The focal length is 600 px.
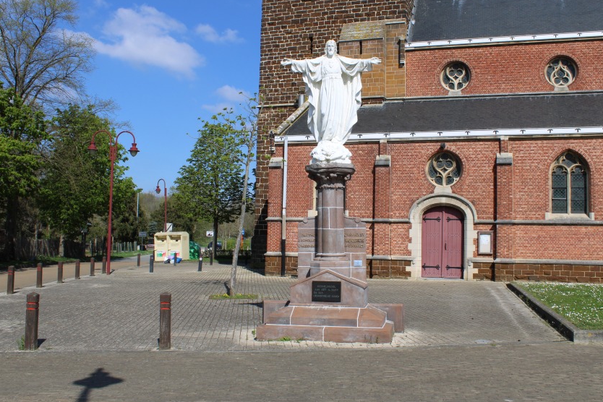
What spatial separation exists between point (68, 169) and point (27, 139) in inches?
181

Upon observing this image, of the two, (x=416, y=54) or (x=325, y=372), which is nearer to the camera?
(x=325, y=372)

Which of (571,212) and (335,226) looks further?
(571,212)

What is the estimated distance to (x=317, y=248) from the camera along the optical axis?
10.5 m

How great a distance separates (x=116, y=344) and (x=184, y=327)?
162cm

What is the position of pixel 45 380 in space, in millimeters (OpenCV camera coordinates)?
(-3116, 2192, 7371)

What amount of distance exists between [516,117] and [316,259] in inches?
540

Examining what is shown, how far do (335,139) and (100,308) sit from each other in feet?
23.5

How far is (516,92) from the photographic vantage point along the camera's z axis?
76.4ft

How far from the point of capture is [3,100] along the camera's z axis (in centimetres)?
2635

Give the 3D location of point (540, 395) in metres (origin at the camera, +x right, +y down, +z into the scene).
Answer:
(2.59, 2.10, 6.43)

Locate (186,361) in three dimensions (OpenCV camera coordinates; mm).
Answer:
(-1614, 2258, 8477)

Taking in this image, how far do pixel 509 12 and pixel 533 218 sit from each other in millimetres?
10262

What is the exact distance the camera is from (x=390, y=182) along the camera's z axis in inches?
841

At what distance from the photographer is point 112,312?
13204 mm

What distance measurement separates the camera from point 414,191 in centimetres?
2123

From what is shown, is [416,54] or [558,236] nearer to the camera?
[558,236]

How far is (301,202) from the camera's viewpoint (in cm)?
2235

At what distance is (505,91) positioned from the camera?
77.1ft

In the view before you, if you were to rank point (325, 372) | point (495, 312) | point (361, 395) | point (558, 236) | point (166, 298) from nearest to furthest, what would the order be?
point (361, 395), point (325, 372), point (166, 298), point (495, 312), point (558, 236)

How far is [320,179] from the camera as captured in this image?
10.3 m

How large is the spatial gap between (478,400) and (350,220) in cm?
493

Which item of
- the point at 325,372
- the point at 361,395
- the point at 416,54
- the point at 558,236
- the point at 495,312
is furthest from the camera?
the point at 416,54
